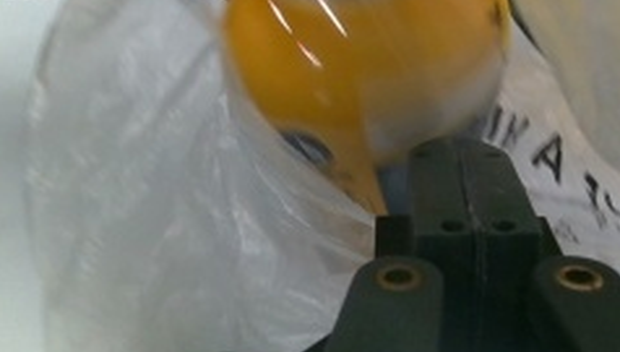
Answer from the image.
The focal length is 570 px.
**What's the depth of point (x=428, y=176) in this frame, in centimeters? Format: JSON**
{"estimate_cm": 9.1}

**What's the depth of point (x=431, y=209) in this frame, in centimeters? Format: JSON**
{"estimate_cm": 8.2}

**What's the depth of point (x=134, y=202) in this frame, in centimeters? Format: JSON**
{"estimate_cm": 23.8}

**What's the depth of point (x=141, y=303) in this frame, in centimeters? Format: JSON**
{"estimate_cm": 21.9}

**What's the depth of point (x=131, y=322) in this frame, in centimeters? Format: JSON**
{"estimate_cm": 21.8}

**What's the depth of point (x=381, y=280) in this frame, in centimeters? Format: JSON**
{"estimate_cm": 7.0}

